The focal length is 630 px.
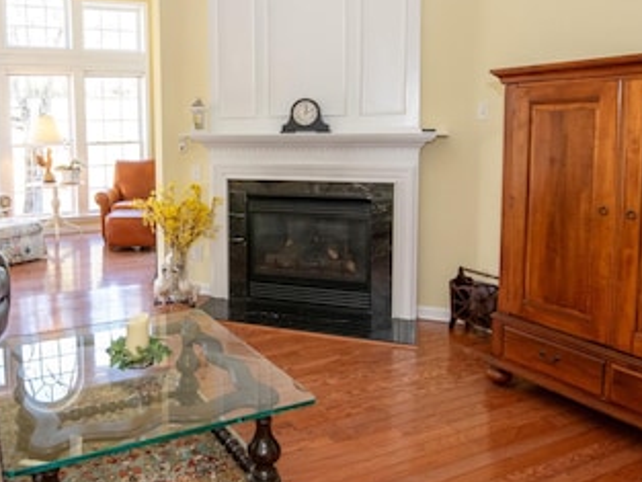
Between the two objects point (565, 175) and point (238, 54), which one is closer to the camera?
point (565, 175)

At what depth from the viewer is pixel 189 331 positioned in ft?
9.45

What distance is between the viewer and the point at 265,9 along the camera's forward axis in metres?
4.25

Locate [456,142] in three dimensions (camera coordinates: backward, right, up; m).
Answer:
(-4.28, 0.85, 0.66)

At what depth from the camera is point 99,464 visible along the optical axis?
2.49 metres

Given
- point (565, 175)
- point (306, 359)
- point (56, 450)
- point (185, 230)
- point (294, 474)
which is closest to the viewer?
point (56, 450)

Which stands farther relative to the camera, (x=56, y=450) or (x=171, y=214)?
(x=171, y=214)

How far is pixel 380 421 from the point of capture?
3025 millimetres

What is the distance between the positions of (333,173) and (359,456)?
2.08 m

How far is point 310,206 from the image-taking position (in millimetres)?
4419

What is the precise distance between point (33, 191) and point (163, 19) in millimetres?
3777

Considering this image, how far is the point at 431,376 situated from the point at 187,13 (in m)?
3.02

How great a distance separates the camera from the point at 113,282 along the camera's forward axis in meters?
5.34

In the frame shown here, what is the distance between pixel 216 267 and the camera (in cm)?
469

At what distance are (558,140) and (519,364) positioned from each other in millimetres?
1117

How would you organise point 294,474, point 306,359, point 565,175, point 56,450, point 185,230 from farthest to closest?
point 185,230 → point 306,359 → point 565,175 → point 294,474 → point 56,450

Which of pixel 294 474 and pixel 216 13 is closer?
pixel 294 474

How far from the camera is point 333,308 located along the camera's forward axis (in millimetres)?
4499

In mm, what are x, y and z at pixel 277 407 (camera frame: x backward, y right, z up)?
(-2138, -157, -546)

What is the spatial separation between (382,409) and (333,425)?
31cm

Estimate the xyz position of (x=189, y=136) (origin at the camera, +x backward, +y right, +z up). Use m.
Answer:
(-4.45, -0.97, 0.77)

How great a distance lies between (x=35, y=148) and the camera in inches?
288

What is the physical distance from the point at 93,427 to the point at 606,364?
2.18 m
